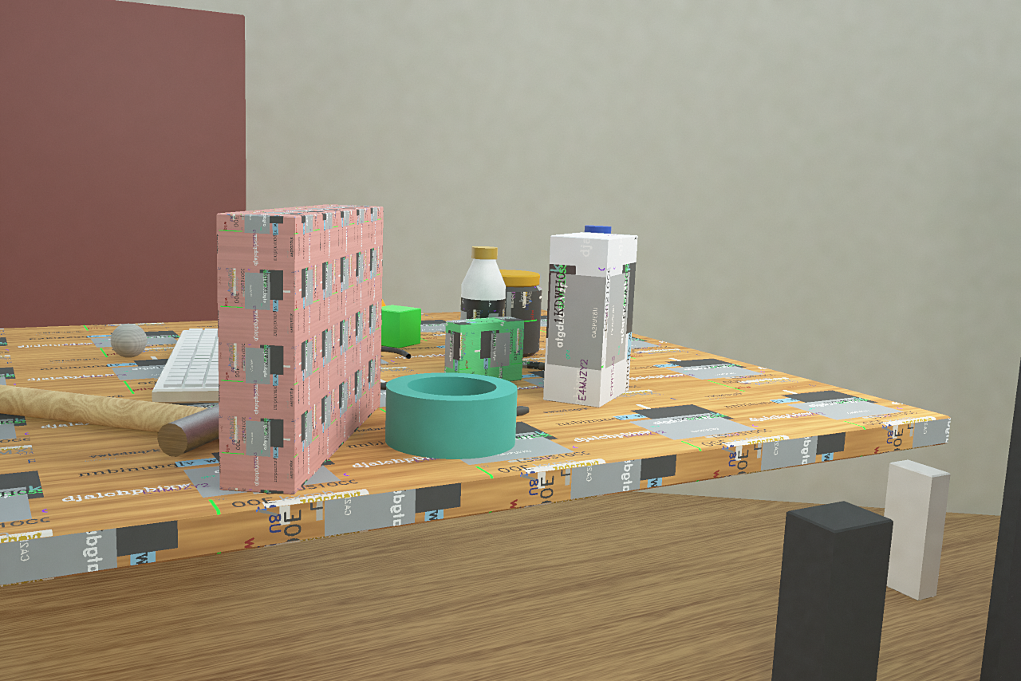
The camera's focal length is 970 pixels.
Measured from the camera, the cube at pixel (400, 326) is 49.4 inches away.
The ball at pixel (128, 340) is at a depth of 43.7 inches.
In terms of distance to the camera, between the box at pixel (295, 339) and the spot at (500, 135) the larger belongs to the spot at (500, 135).
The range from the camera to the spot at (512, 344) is 42.2 inches.
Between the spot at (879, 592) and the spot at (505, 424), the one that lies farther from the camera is the spot at (879, 592).
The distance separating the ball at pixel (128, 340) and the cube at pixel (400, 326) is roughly 13.0 inches.
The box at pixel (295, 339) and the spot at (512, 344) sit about 17.4 inches from each other.
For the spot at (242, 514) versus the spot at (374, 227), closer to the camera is the spot at (242, 514).
